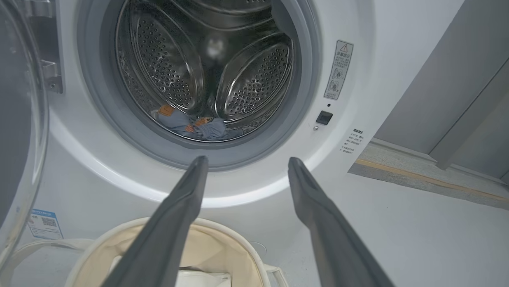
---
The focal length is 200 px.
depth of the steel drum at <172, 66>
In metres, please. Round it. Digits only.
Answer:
0.58
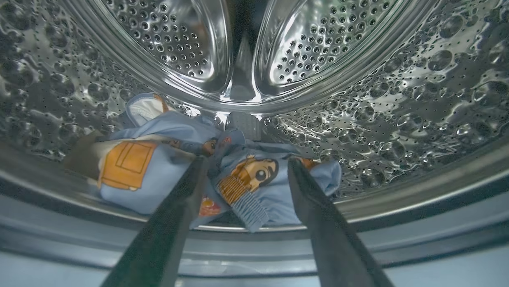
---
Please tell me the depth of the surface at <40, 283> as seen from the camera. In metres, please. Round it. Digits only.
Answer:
0.11
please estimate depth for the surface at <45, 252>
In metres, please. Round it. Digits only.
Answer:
0.12
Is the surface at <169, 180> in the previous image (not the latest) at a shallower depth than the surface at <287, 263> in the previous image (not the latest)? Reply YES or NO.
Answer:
YES
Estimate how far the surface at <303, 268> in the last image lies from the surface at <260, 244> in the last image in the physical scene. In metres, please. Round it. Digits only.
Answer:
0.03
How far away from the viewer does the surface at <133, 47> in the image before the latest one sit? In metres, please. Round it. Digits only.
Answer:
0.54
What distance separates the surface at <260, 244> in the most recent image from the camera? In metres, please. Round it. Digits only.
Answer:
0.15
